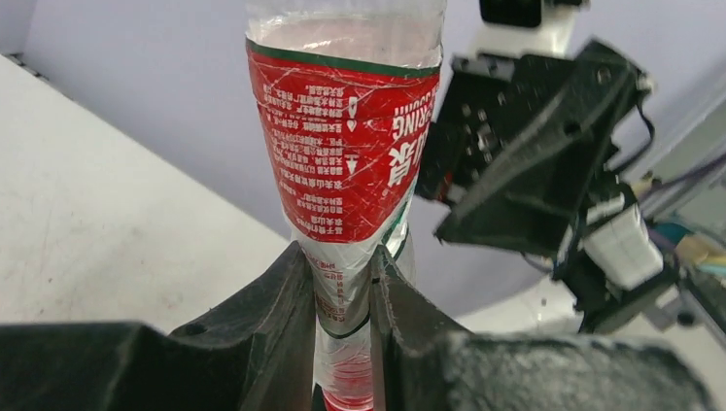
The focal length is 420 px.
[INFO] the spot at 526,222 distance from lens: 200 mm
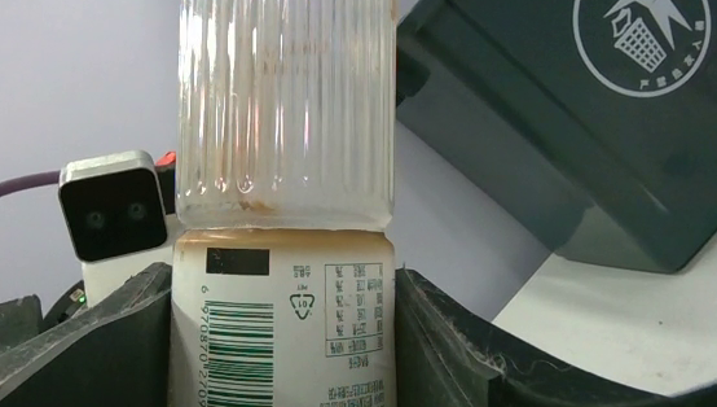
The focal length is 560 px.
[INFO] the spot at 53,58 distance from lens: 685 mm
